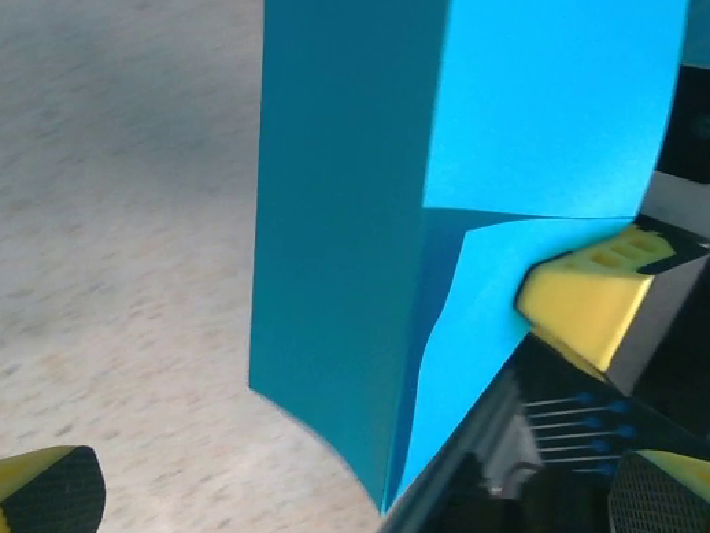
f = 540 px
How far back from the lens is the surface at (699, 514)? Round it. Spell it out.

seven centimetres

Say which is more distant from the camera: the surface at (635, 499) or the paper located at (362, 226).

the paper located at (362, 226)

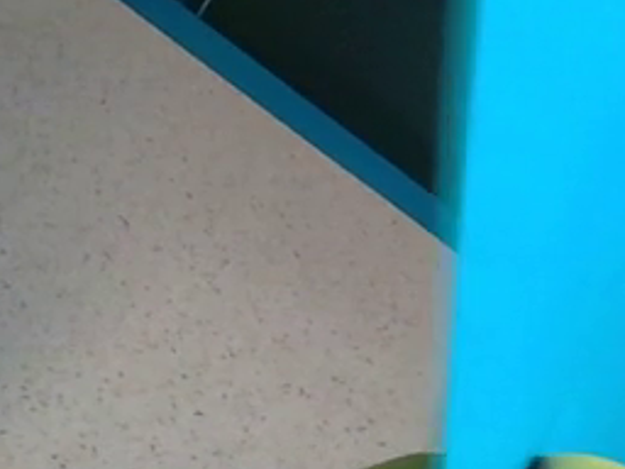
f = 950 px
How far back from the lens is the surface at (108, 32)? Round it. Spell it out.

seventy-one centimetres

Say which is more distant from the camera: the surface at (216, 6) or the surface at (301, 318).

the surface at (216, 6)

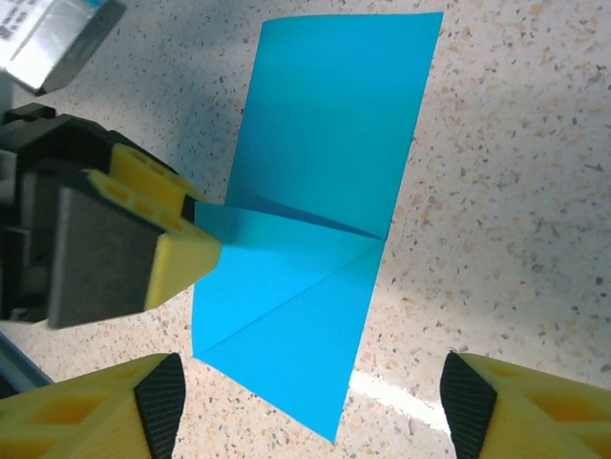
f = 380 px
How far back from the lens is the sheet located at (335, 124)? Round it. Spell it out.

eighteen centimetres

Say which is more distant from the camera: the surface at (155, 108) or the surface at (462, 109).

the surface at (155, 108)

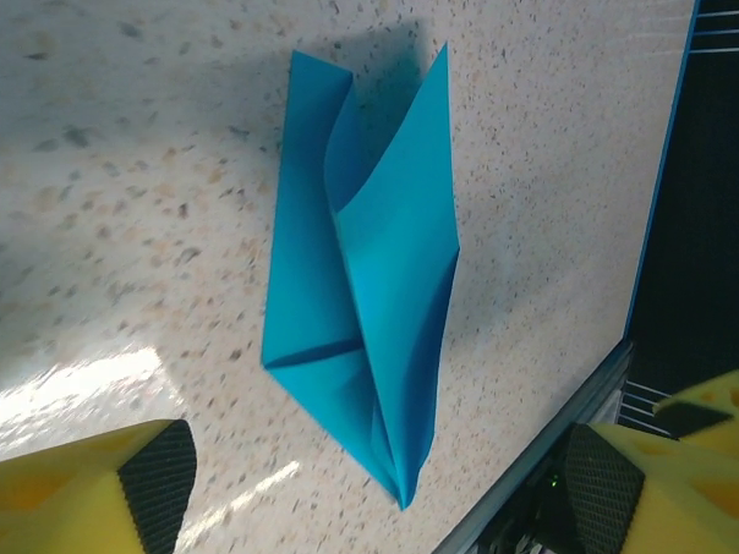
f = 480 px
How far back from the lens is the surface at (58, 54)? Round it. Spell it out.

ten centimetres

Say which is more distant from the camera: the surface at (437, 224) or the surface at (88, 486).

the surface at (437, 224)

